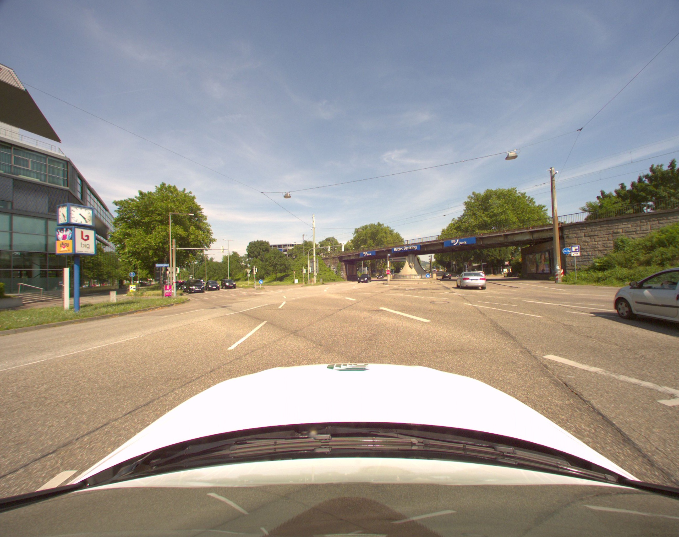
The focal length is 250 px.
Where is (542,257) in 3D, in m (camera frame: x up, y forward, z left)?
(1.17, 32.34, -25.29)

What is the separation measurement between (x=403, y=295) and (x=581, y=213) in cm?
2701

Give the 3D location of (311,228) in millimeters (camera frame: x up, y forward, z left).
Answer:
(7104, 47241, 6074)

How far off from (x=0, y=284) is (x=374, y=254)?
159 feet

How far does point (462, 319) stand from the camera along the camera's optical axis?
6.86 metres

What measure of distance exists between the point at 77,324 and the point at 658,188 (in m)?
58.8

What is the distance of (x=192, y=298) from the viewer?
79.1 ft

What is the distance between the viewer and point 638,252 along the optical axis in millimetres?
21453

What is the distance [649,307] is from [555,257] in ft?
78.1

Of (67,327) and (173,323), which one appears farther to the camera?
(67,327)

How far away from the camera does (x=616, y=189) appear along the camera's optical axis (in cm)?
4048

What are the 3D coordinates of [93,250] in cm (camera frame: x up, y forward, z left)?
(84, 1305, 1288)

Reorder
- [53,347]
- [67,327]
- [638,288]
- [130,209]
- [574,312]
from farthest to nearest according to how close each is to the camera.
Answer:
[130,209]
[67,327]
[574,312]
[638,288]
[53,347]

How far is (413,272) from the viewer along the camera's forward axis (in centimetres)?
4645

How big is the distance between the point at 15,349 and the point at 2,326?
5032 mm

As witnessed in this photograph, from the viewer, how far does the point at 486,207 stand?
7344 centimetres

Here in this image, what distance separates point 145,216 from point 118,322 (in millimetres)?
33207

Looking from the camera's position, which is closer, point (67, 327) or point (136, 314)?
point (67, 327)

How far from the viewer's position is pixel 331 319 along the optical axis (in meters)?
7.65

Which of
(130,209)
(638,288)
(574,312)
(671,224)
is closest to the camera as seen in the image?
(638,288)

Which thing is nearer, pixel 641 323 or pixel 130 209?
pixel 641 323

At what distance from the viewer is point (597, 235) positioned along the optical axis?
26.3 m

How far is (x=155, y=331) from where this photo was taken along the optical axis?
23.9 feet
